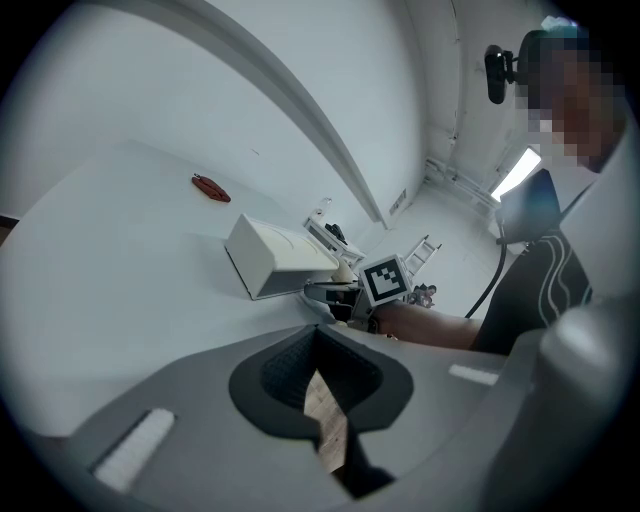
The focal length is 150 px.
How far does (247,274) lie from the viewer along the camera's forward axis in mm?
228

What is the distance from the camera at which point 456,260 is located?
2533 mm

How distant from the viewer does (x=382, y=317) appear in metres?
0.227

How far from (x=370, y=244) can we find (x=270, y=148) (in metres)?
2.881

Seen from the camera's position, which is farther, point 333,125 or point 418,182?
point 418,182

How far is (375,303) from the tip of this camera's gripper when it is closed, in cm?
12.8

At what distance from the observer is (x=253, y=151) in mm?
838

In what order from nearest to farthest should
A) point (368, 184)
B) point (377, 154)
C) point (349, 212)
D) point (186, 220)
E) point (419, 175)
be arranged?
1. point (186, 220)
2. point (377, 154)
3. point (368, 184)
4. point (349, 212)
5. point (419, 175)

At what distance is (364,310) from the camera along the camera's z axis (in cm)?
23.3

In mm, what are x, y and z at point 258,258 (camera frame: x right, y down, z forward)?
(-92, 5, 218)

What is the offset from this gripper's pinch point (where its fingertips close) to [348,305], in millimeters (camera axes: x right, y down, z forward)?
(43, 35, 144)

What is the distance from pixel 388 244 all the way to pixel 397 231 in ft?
1.214

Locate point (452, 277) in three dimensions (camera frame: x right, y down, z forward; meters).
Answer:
(2.770, 0.471, 2.536)

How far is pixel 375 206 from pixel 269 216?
2.035 meters

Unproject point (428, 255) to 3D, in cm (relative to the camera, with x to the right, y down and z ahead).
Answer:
(233.5, 1.1, 283.3)

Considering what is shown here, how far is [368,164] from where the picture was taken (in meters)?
1.426

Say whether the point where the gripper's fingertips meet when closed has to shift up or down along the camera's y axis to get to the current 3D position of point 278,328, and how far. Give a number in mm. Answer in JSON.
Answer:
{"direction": "down", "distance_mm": 56}

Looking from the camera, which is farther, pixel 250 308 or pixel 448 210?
pixel 448 210

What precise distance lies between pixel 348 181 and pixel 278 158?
3.037ft

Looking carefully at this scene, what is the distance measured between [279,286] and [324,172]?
1.393 meters

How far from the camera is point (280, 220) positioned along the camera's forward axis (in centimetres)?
73.7

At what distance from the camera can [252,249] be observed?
227mm

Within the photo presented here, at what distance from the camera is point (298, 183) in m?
1.255

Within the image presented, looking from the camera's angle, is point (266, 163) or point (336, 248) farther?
point (336, 248)

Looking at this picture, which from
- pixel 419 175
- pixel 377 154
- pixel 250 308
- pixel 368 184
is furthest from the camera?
pixel 419 175

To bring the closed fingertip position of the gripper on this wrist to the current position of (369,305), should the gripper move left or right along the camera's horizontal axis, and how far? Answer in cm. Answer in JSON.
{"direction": "right", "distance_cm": 7.1}

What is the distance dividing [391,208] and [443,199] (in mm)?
1521
